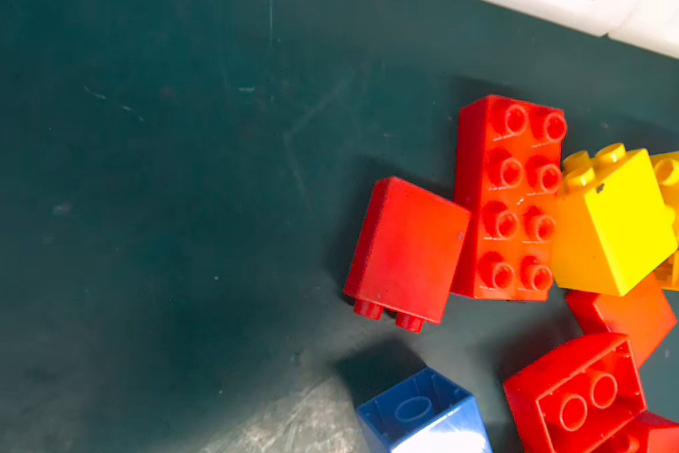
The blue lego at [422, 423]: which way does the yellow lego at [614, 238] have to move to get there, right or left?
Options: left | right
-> left
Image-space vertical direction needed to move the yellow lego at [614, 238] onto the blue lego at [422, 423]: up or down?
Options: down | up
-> down
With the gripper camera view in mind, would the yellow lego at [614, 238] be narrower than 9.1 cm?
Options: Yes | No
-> Yes
